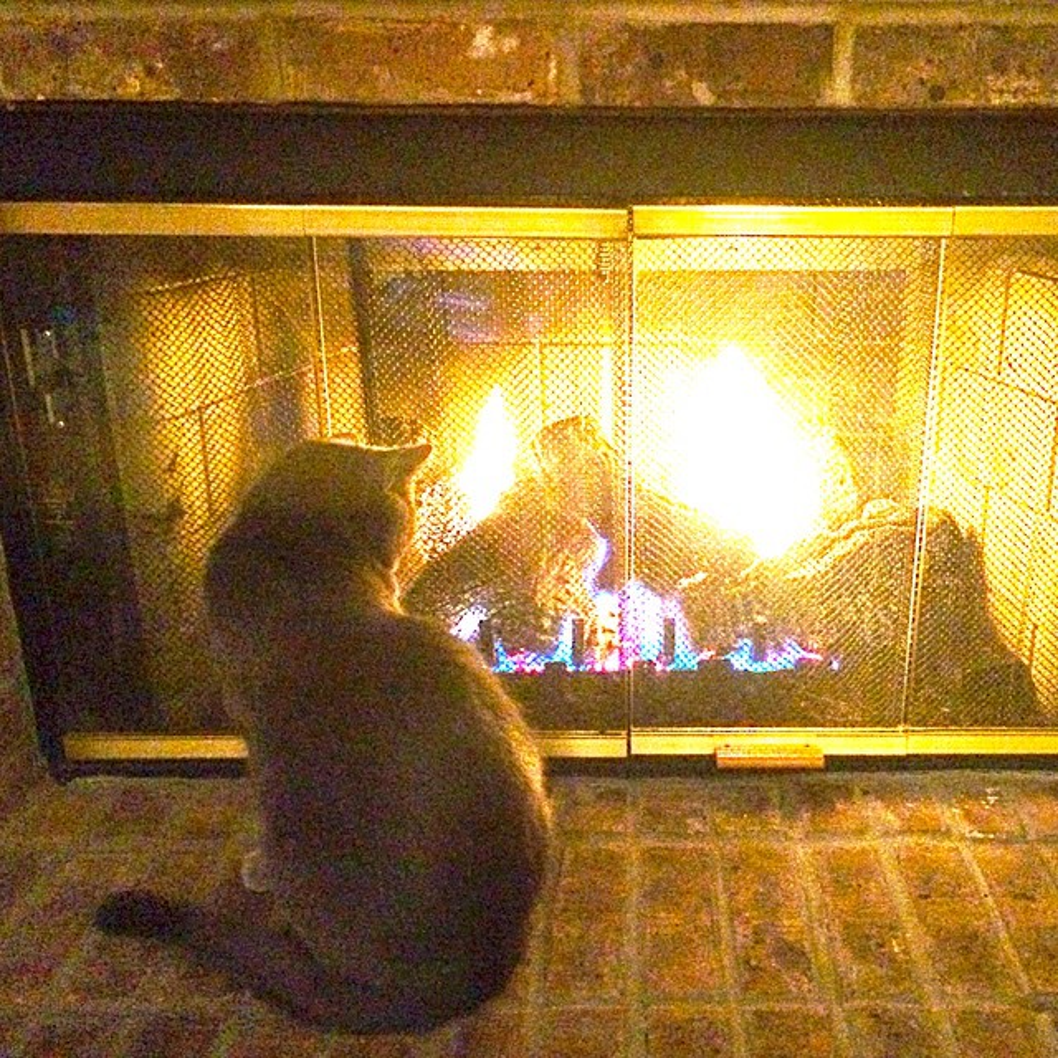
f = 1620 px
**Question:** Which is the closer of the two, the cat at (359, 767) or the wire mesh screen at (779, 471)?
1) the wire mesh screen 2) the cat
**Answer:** 2

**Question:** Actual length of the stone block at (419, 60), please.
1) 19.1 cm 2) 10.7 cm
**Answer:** 1

